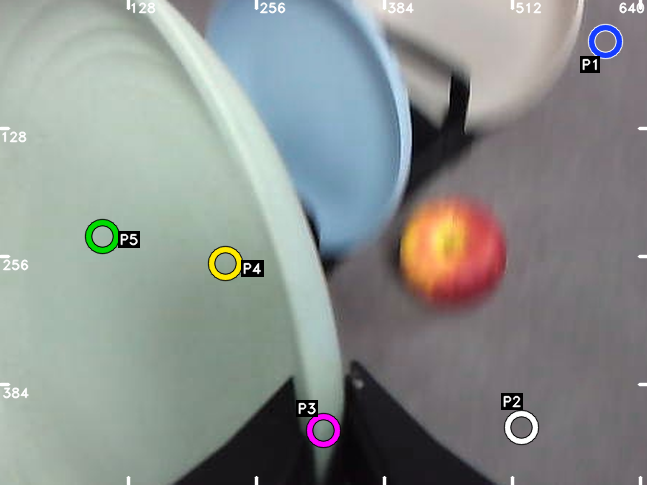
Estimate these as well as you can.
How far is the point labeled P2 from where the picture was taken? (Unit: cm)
Seen from the camera, the point labeled P2 lies at a depth of 42.0 centimeters.
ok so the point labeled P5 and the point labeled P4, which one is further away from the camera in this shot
From the camera's viewpoint, the farther of the point labeled P5 and the point labeled P4 is the point labeled P5.
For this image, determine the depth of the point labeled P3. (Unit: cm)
The point labeled P3 appears at a camera distance of 10.5 centimeters.
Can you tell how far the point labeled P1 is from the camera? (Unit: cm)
From where the picture was taken, the point labeled P1 is about 56.5 centimeters away.
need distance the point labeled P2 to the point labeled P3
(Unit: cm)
distance from the point labeled P2 to the point labeled P3 is roughly 35.1 centimeters
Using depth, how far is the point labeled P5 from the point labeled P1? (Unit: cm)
Taking depth into account, the point labeled P5 and the point labeled P1 are 51.6 centimeters apart.
